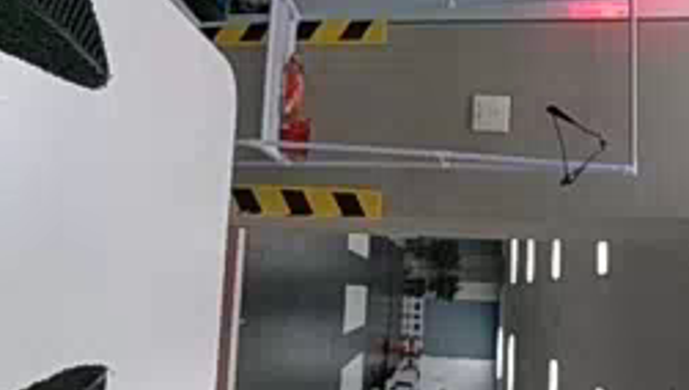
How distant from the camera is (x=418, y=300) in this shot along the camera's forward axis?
12812mm

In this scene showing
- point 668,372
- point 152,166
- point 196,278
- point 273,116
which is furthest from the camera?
point 668,372

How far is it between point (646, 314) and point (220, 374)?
3.610m

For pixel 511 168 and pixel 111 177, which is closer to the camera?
pixel 111 177

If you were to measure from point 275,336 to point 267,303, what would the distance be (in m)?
0.323

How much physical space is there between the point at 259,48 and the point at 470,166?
0.897 metres

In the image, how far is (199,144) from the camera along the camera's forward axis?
1.642ft

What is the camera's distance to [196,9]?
2330mm

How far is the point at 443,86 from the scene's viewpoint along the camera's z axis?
82.95 inches

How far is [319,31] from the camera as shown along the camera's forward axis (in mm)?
2218

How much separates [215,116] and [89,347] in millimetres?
246

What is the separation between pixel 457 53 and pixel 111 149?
6.199 ft

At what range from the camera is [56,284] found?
1.061ft

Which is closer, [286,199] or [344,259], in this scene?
[286,199]

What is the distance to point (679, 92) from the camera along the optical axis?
1.978m

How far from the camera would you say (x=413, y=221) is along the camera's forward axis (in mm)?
2137

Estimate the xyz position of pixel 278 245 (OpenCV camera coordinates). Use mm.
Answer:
(-426, 330, 3831)

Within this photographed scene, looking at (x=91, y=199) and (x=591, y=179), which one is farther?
(x=591, y=179)

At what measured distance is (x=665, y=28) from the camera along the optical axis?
2.026 m

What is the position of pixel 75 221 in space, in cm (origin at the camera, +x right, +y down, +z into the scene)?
(-15.5, 1.5, 33.9)

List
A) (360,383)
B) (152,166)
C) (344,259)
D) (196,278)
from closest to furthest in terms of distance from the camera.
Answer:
(152,166) < (196,278) < (344,259) < (360,383)

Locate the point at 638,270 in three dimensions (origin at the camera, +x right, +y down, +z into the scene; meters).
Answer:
(2.485, 0.642, 5.017)

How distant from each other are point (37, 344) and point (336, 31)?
2.022 m
